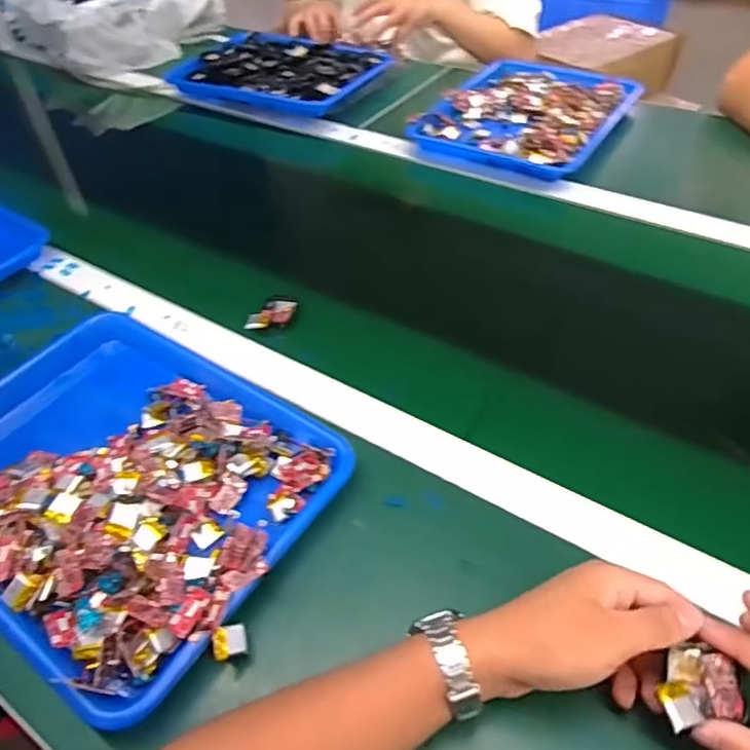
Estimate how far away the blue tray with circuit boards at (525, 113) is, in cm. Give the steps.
Opposite edges: (405, 133), (643, 89)
Real size ~ 36.0 cm
Size in pixels = sqrt((643 - 405)**2 + (133 - 89)**2) = 242 px
Focal length ~ 600 px
Distance = focal length * real size / size in pixels = 600 * 36.0 / 242 = 89.3 cm
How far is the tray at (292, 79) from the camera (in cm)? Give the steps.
Opposite edges: (166, 79), (391, 58)
Real size ~ 38.6 cm
Size in pixels = sqrt((391 - 166)**2 + (79 - 58)**2) = 226 px
Distance = focal length * real size / size in pixels = 600 * 38.6 / 226 = 102.5 cm
